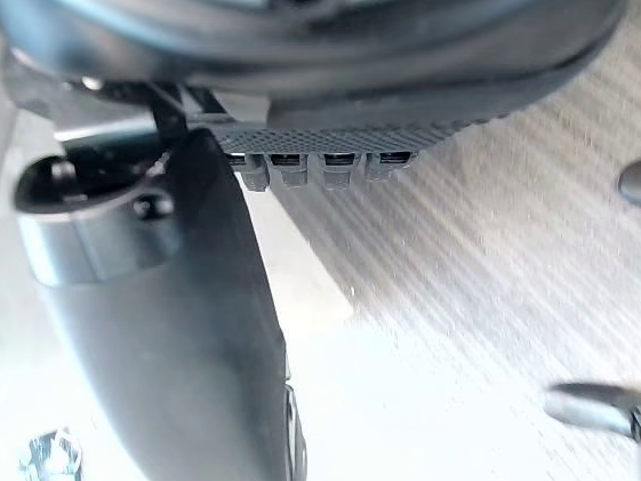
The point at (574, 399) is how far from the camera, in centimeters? 51.7 centimetres.
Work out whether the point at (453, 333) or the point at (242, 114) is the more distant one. The point at (453, 333).
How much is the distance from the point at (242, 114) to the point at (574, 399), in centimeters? 65.3 centimetres.
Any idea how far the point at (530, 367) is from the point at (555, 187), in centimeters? 28.2 centimetres.
